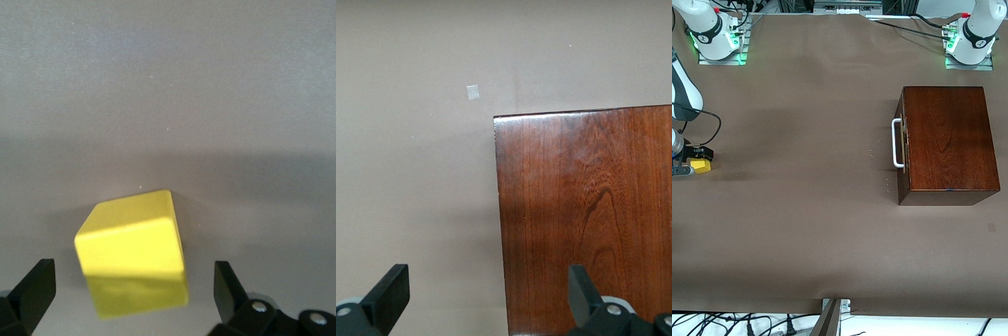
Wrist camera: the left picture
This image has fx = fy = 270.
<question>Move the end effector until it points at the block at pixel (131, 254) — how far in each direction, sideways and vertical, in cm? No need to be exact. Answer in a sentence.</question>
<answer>Move the gripper 0 cm left and 2 cm up.</answer>
